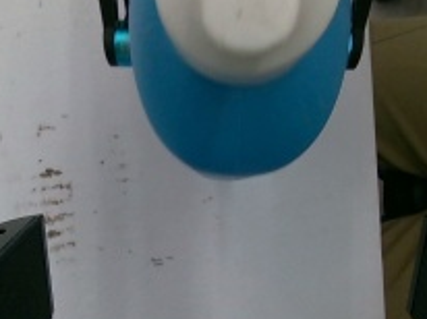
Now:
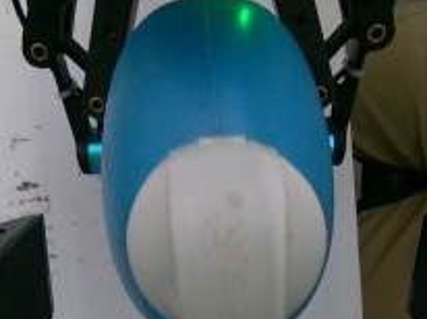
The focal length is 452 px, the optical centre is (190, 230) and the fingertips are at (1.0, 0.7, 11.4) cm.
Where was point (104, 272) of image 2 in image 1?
[123, 263]
